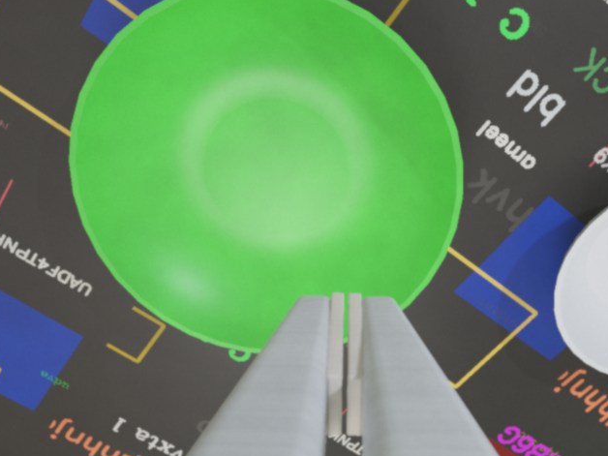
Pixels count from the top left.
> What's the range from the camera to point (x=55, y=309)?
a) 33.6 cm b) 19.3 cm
a
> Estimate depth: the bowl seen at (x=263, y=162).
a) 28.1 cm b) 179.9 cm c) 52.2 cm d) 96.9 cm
a
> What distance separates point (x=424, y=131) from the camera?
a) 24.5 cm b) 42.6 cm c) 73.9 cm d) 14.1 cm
a
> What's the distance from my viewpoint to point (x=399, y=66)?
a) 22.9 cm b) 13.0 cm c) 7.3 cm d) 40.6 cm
a
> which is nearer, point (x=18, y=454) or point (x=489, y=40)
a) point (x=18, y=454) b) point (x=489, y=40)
b
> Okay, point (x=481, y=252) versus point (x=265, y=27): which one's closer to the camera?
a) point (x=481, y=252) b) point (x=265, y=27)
b
